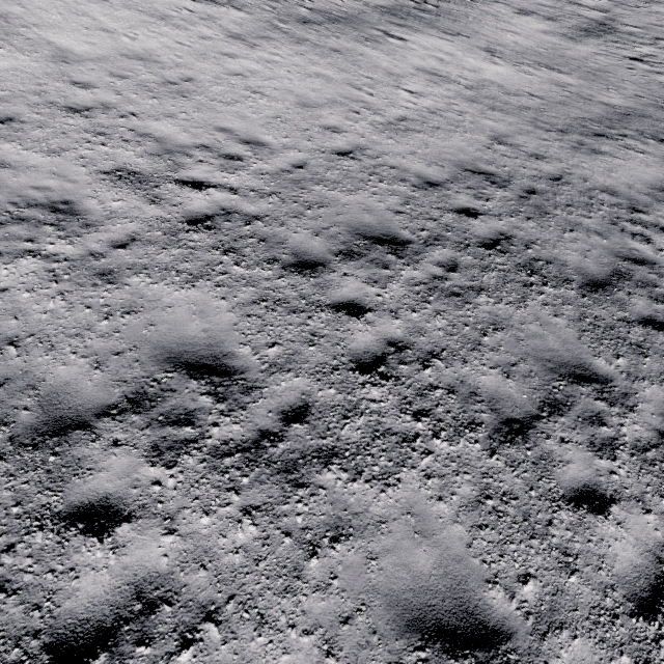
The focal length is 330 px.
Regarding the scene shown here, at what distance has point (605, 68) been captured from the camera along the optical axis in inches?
587

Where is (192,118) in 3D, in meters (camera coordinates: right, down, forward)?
(-3.24, -4.95, 7.71)

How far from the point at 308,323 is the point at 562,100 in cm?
1405

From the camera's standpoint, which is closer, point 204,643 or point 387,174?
point 204,643

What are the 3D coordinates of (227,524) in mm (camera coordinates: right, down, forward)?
(-1118, 2063, 3559)

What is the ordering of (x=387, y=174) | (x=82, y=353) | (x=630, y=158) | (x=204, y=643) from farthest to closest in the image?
1. (x=630, y=158)
2. (x=387, y=174)
3. (x=82, y=353)
4. (x=204, y=643)

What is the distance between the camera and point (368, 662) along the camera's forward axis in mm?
3117

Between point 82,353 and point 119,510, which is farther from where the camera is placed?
point 82,353

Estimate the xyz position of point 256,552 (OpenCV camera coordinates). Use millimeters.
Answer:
(-784, 2297, 3459)

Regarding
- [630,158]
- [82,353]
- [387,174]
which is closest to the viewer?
[82,353]

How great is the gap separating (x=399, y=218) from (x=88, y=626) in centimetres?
740

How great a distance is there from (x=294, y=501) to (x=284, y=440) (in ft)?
2.29

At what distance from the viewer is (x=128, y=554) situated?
3.30 meters

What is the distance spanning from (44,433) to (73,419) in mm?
293

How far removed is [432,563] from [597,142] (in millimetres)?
13246

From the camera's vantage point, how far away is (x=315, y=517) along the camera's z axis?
12.2ft

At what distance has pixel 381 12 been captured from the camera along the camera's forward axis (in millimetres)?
13859

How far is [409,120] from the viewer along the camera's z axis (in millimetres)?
9570

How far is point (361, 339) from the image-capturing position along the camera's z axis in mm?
5145

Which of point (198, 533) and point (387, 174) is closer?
point (198, 533)

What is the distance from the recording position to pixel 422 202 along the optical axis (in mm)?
7441

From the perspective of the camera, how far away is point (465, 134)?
9.61 m

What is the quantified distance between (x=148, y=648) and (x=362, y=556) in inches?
82.4
